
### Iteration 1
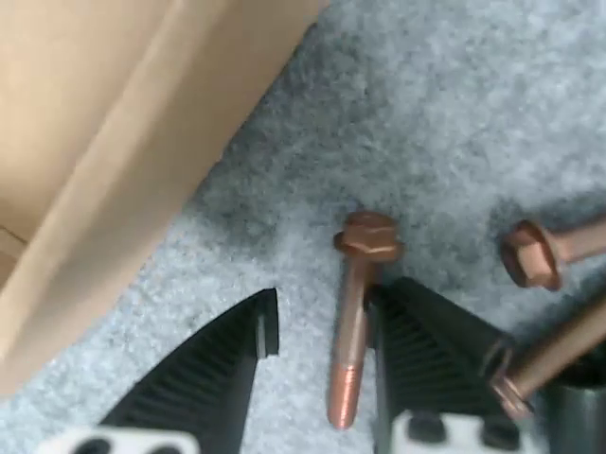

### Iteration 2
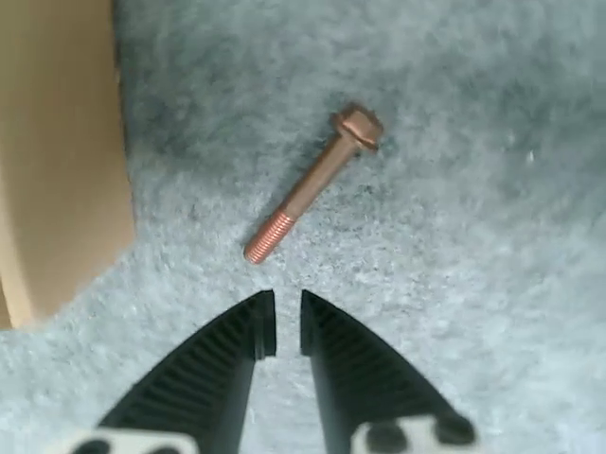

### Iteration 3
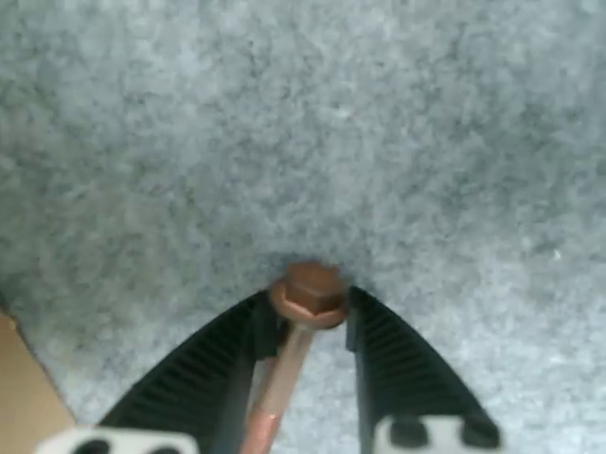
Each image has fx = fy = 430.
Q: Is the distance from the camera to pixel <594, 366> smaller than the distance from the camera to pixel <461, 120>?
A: no
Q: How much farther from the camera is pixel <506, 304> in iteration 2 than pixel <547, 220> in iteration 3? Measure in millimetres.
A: 63
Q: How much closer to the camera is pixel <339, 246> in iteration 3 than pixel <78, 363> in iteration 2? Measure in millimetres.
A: 99
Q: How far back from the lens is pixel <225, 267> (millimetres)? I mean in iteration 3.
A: 119
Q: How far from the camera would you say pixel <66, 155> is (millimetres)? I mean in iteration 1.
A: 133
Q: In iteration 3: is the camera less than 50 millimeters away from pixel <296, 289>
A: no
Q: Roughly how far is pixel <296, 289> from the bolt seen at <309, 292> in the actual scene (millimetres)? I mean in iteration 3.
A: 3
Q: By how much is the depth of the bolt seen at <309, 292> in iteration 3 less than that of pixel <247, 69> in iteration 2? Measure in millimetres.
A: 44
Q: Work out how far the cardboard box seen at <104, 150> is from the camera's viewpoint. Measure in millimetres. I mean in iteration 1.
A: 64
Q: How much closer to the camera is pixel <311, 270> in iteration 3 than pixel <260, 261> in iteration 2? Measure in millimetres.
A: 65
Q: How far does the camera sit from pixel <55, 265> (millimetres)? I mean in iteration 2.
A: 132
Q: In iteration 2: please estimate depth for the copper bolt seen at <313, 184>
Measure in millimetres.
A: 167
